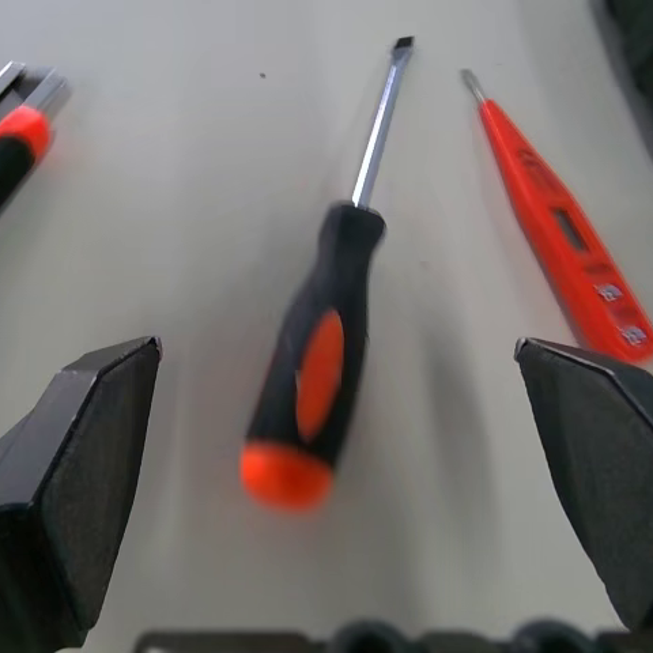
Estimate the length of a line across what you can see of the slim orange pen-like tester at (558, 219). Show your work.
Physical span ≈ 1.8 cm
Edge pixels: (527, 239), (580, 207)
Span in pixels = sqrt((580 - 527)^2 + (239 - 207)^2) = 62 px
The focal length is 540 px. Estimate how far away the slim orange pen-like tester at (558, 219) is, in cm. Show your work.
Distance from the camera = focal length * physical span / span in pixels = 540 * 1.8 / 62 = 15.7 cm
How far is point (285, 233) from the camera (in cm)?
14.1
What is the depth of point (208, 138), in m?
0.153
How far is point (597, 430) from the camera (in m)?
0.076
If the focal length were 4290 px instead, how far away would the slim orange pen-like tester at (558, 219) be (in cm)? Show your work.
Distance from the camera = focal length * physical span / span in pixels = 4290 * 1.8 / 62 = 124.5 cm
